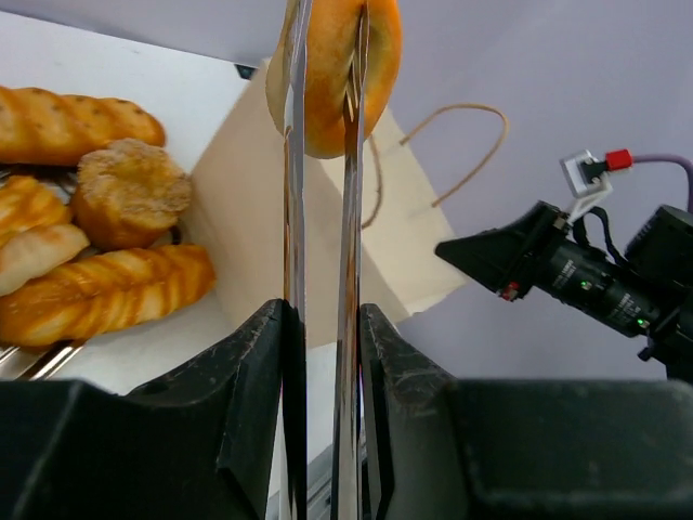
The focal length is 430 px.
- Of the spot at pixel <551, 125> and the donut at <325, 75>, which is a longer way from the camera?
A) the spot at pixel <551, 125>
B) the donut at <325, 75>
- A)
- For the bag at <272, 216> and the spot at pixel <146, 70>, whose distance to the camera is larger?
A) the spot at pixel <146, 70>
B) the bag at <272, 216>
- A)
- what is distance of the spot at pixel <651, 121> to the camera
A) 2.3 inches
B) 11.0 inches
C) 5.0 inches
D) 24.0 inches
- D)
